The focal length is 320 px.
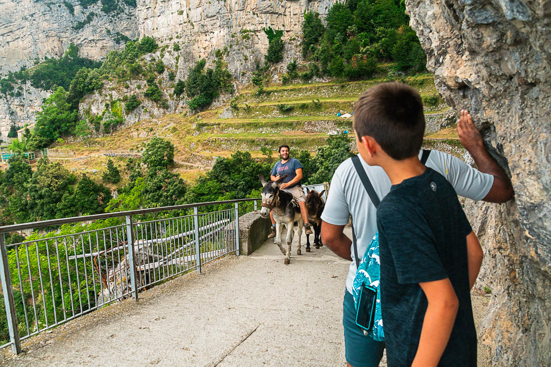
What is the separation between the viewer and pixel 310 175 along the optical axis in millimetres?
32094

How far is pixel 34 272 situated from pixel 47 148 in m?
71.0

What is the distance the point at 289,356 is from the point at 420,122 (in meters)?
2.73

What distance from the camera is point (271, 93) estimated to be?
5638 cm

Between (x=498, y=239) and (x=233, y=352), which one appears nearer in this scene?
(x=498, y=239)

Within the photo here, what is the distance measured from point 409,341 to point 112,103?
87.0m

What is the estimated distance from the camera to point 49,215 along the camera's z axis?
153 feet

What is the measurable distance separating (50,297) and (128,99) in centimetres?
7122

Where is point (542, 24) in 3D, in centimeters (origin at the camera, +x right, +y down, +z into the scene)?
(103, -61, 123)

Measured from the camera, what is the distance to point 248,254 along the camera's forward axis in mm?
7043

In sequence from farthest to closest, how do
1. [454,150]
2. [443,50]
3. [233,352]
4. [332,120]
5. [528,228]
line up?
[332,120], [454,150], [233,352], [443,50], [528,228]

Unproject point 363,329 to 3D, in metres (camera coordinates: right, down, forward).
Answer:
(0.38, 0.63, 1.38)

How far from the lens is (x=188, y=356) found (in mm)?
3021

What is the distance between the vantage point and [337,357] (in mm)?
3051

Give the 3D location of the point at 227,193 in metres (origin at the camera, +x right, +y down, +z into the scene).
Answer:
(-4.87, 1.04, 32.16)

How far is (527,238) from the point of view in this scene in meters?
1.71

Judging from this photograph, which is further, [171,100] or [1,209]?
[171,100]

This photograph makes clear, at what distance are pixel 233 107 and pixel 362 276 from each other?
5727 centimetres

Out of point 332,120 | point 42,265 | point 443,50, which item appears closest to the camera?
point 443,50

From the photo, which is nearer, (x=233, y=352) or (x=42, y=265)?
(x=233, y=352)

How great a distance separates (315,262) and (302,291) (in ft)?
5.67

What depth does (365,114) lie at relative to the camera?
3.67 feet

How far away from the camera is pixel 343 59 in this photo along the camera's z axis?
56344 mm
